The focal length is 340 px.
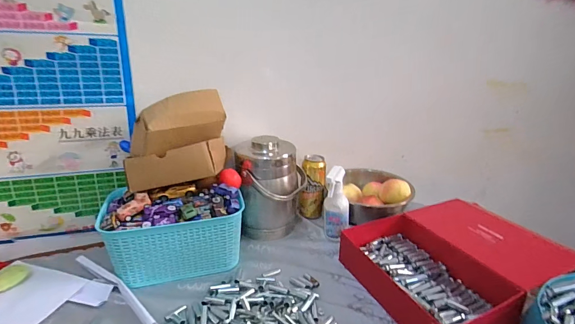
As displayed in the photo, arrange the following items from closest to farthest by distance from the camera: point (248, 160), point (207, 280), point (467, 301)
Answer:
point (467, 301), point (207, 280), point (248, 160)

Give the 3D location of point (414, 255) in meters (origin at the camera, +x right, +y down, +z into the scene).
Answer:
(0.277, 0.205, 0.741)

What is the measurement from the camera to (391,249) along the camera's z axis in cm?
76.5

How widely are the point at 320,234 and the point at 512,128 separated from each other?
2.991ft

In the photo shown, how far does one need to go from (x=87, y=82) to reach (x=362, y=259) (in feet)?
2.215

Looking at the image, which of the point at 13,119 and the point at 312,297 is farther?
the point at 13,119

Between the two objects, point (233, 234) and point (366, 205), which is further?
point (366, 205)

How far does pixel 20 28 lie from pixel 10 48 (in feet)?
0.143

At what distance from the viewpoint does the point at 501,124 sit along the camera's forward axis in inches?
50.39

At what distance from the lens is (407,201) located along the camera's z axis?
87.8 cm

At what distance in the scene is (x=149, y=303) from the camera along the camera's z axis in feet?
2.129

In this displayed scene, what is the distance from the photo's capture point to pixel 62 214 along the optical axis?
796 millimetres

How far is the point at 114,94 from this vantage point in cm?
75.0

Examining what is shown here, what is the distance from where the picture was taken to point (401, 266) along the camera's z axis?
69.5 cm

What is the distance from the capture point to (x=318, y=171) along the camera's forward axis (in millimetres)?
901

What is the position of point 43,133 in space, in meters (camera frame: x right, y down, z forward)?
(-0.508, -0.059, 0.727)

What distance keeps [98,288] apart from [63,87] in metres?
0.412

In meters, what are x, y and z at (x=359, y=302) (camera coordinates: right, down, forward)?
(0.136, 0.264, 0.641)

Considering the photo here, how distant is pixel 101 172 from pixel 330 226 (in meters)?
0.546

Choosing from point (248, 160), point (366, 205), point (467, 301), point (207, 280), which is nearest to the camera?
point (467, 301)

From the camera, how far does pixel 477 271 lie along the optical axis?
647 millimetres

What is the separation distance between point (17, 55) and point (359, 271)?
0.798 m
